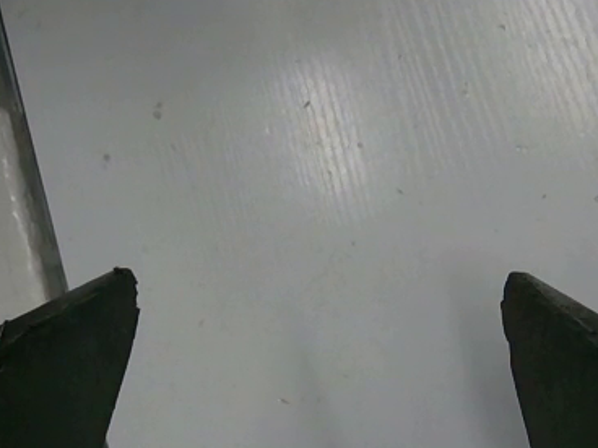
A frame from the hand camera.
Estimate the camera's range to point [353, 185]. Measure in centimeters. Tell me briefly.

Estimated at 30.7cm.

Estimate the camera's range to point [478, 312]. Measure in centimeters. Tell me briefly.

Estimated at 28.9cm.

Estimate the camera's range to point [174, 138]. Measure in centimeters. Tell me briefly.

Estimated at 34.0cm.

